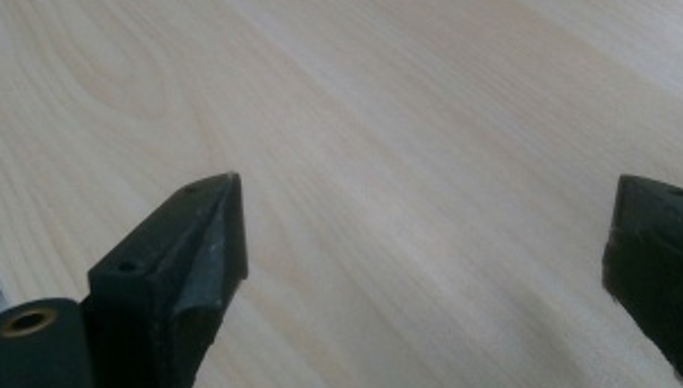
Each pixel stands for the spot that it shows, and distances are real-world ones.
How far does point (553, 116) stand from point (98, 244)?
149 mm

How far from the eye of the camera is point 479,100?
0.162 meters

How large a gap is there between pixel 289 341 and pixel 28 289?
7.9cm

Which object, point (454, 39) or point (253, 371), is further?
point (454, 39)

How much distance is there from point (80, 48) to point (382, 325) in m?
0.157

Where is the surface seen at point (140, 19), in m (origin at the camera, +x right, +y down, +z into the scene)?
(-0.080, -0.070, 0.198)

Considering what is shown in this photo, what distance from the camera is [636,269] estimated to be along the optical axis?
0.280 ft

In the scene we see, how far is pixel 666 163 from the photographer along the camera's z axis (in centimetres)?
14.4

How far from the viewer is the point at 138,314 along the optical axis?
6.7 cm

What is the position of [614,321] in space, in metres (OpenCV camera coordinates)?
(0.072, 0.034, 0.126)

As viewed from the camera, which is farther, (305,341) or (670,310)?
(305,341)

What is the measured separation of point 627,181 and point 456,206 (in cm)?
6.1

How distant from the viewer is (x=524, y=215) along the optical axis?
0.142 m

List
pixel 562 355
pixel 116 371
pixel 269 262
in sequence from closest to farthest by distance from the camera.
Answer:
pixel 116 371, pixel 562 355, pixel 269 262

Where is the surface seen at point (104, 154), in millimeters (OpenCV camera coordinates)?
(-79, -13, 169)

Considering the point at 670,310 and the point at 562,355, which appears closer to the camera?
the point at 670,310

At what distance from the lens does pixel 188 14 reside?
0.642 feet

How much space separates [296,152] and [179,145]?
40mm

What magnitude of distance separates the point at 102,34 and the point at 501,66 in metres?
0.154

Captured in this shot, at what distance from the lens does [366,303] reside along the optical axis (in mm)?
136

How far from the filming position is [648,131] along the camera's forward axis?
14.9cm

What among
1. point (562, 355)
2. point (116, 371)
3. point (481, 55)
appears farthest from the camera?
point (481, 55)

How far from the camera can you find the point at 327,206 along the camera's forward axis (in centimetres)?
15.0
